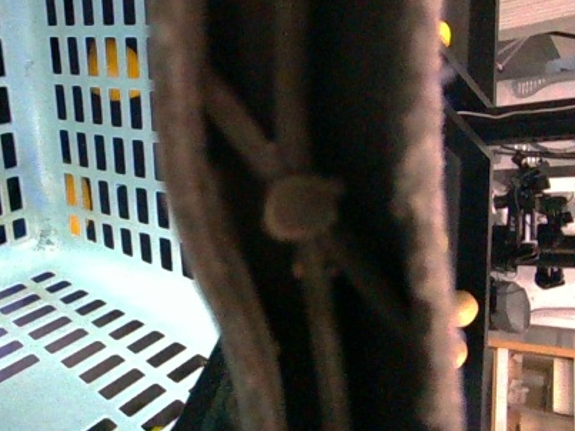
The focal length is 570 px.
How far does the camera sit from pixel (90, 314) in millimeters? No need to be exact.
Somewhere near 310 mm.
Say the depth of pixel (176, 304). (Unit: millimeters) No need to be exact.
Maybe 312 mm.
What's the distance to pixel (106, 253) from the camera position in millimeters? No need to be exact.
It's about 338 mm away.
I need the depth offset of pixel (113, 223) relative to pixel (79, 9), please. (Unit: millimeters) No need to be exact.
I'd say 43 mm.
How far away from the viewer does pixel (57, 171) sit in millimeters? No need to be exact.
About 338 mm from the camera.
